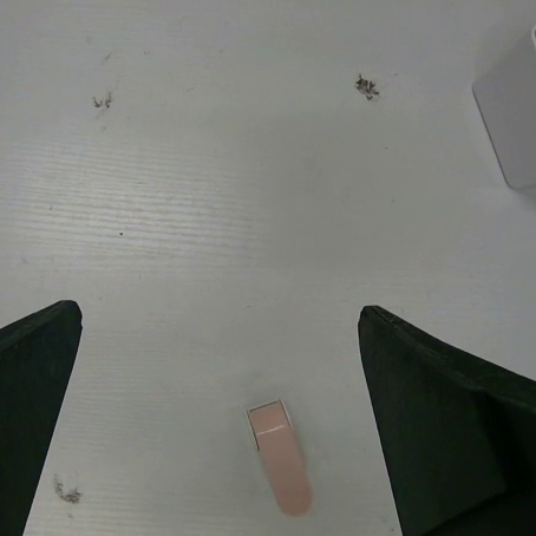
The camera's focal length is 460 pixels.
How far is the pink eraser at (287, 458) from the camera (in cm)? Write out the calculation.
Real size ≈ 2.3 cm
Edge pixels: (264, 466), (301, 454)
Size in the image = √((301 - 264)² + (466 - 454)²) = 39 px
Depth = focal length · real size / size in the image = 460 · 2.3 / 39 = 27.1 cm
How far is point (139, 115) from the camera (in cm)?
33.7
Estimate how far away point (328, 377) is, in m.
0.32
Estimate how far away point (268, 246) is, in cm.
32.8
